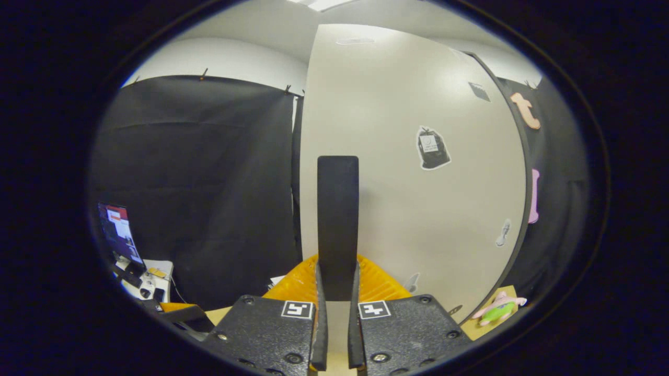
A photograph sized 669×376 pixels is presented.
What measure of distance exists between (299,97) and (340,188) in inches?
35.10

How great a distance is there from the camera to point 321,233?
0.116m

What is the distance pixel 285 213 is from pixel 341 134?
2.084ft

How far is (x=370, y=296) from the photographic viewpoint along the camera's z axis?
77 millimetres

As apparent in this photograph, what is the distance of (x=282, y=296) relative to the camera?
0.244 ft

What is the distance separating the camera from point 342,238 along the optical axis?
0.378 ft

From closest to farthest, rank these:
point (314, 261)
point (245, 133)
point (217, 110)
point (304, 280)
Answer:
point (304, 280) → point (314, 261) → point (217, 110) → point (245, 133)

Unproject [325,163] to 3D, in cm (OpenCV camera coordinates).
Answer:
(-0.7, -2.2, 11.2)

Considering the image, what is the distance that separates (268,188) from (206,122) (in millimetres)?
411

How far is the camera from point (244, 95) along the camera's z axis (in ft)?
1.797

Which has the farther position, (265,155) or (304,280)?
(265,155)

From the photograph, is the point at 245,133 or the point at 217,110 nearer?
the point at 217,110

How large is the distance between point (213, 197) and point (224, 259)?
28.7 centimetres

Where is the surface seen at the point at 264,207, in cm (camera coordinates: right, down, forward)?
(-30.1, 7.4, 65.1)

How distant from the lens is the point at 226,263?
50.9cm

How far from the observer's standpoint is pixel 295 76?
1069mm

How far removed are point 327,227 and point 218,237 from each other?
61.6cm

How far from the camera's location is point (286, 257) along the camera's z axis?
69.8cm

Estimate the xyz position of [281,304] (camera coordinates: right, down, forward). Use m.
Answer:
(-0.026, 0.063, 0.061)

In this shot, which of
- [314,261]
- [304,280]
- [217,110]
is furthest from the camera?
[217,110]

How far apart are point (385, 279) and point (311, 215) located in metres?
0.085

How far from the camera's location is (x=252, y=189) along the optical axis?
0.621 meters

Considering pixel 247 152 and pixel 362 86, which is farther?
pixel 247 152
